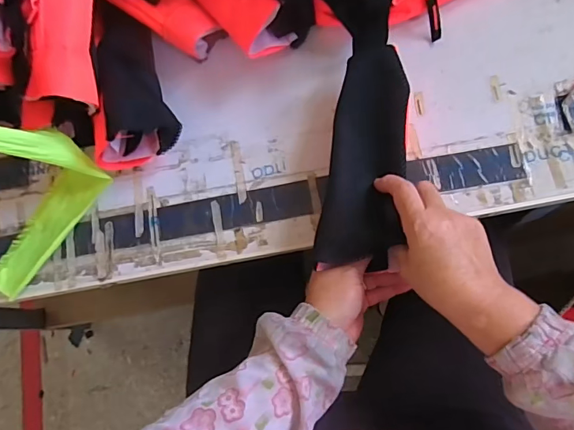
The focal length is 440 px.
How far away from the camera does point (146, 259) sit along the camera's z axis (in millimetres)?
487

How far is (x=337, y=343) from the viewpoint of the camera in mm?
389

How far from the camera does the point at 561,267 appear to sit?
42.58 inches

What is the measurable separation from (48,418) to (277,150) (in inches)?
45.00

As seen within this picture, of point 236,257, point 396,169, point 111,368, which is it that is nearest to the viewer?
point 396,169

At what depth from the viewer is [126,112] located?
453 millimetres

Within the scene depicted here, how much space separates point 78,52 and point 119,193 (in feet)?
0.499

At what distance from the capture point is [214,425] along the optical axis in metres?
0.339

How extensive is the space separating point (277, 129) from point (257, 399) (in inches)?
11.23

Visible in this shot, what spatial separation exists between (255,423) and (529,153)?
374mm

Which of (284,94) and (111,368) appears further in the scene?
(111,368)

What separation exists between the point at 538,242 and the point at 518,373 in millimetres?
831

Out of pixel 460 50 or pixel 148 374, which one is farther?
pixel 148 374

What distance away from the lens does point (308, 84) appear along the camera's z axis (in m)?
0.501

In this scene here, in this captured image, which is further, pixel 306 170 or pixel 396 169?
pixel 306 170

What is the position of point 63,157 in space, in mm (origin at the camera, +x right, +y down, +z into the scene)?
(-225, -57, 464)

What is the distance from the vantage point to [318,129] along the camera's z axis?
19.23 inches

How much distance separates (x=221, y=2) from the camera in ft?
1.595

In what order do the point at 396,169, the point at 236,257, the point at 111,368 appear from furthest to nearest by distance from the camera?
the point at 111,368
the point at 236,257
the point at 396,169

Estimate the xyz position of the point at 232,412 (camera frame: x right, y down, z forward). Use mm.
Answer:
(-43, 157, 345)

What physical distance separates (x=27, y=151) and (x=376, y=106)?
1.102ft

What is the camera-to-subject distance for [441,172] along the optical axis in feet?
1.496

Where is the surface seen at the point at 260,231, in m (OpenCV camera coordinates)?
(-0.027, 0.019, 0.477)
